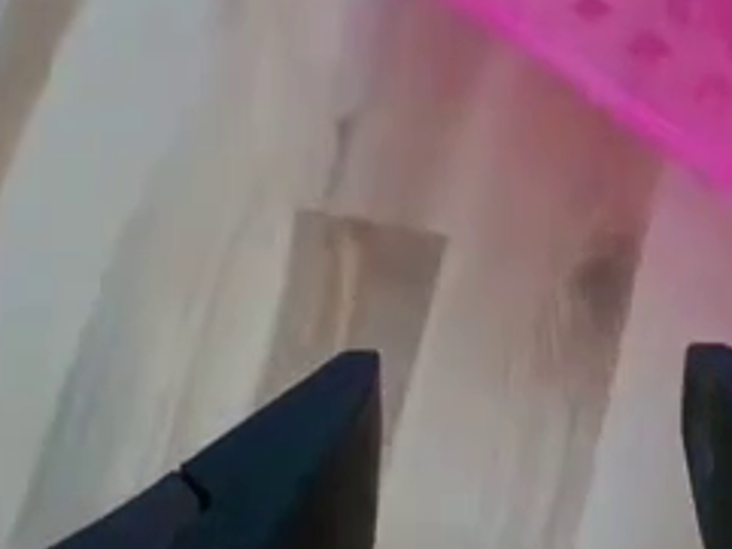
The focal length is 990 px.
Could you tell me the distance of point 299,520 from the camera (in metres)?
0.07

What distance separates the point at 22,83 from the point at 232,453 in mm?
239

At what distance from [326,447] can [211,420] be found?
0.526ft

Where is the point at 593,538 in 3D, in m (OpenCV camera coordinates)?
(0.046, 0.053, 0.197)

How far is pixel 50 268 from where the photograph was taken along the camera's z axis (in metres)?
0.27

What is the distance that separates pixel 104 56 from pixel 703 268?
176 mm

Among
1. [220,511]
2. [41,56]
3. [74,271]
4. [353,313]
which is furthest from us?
[41,56]

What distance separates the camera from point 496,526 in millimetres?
205

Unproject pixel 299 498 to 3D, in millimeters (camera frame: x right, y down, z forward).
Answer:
(-5, 16, 72)

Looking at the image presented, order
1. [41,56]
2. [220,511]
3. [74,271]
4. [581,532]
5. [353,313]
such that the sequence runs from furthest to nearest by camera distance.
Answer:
1. [41,56]
2. [74,271]
3. [353,313]
4. [581,532]
5. [220,511]

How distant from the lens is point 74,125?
27.9 cm

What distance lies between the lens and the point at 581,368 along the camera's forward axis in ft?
0.68

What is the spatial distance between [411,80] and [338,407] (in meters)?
0.17

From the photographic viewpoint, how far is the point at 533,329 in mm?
214

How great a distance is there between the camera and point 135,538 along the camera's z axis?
6.7 cm

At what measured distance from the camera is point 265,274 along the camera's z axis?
24.3cm

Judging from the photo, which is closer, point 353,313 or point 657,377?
point 657,377

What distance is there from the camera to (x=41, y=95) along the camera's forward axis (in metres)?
0.29

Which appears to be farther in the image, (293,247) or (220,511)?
(293,247)

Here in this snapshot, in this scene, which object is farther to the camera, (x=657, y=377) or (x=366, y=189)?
(x=366, y=189)

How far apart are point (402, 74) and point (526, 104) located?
0.03m

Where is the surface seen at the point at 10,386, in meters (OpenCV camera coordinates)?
(-0.090, 0.028, 0.260)

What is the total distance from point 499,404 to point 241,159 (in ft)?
0.31
